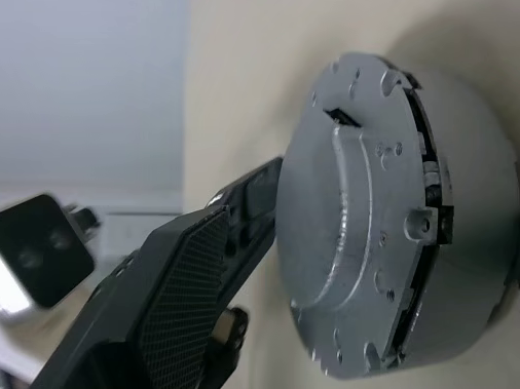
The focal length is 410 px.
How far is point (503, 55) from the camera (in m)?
0.106
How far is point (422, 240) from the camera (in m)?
0.078
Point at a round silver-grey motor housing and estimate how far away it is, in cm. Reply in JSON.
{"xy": [399, 192], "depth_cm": 8.1}
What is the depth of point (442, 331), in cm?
9.0
